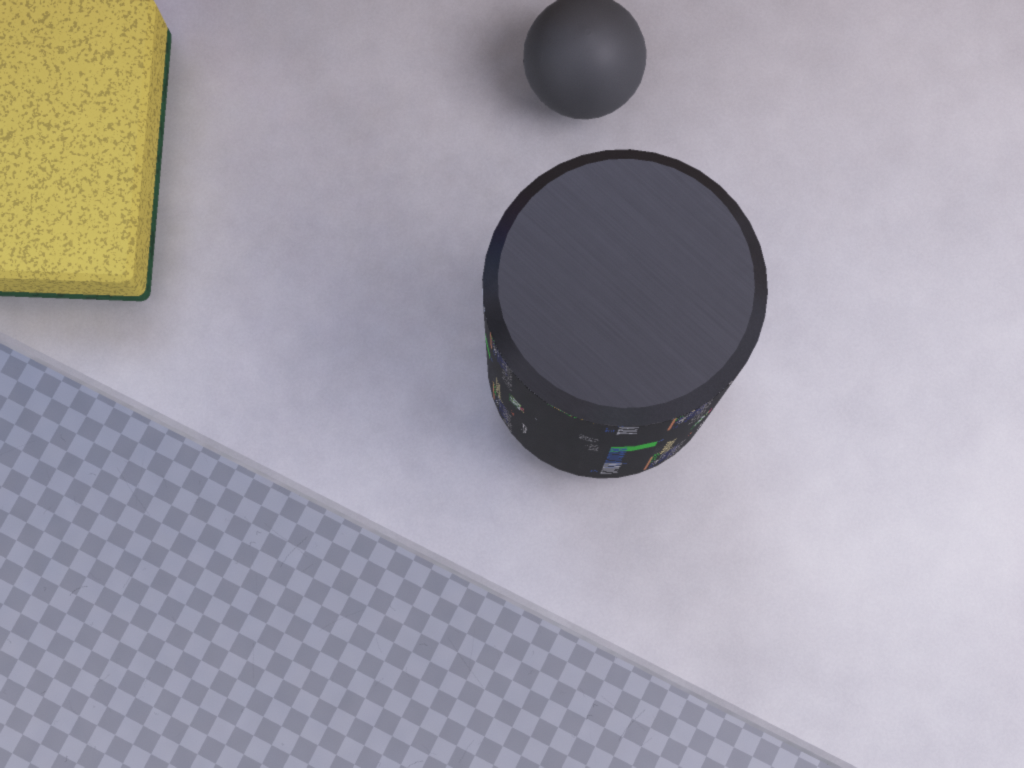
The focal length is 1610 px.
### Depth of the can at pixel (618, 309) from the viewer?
~41.2 centimeters

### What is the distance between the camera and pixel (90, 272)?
~49.8 centimeters

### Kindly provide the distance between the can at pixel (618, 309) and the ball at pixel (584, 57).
~12.1 centimeters

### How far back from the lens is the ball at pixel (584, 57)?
~50.0 centimeters

